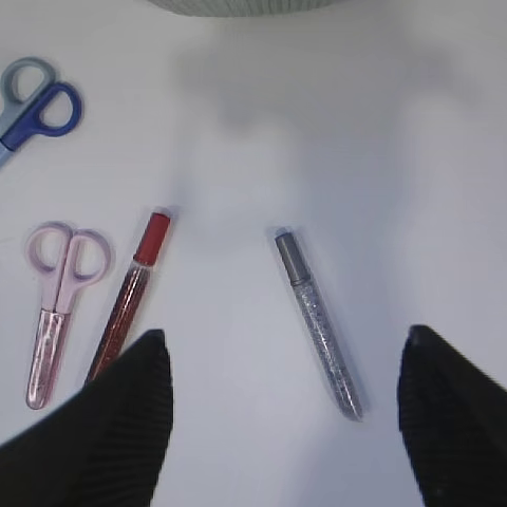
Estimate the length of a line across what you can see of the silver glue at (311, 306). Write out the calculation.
Real size ≈ 13.0 cm
Edges: (282, 231), (355, 419)
Size in the image = √((355 - 282)² + (419 - 231)²) = 202 px
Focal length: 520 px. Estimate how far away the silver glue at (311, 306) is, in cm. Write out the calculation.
Depth = focal length × real size / size in the image = 520 × 13.0 / 202 = 33.5 cm
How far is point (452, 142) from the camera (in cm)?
32.6
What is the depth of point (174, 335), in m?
0.344
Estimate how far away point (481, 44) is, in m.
0.319
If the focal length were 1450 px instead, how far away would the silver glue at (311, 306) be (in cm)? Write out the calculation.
Depth = focal length × real size / size in the image = 1450 × 13.0 / 202 = 93.3 cm
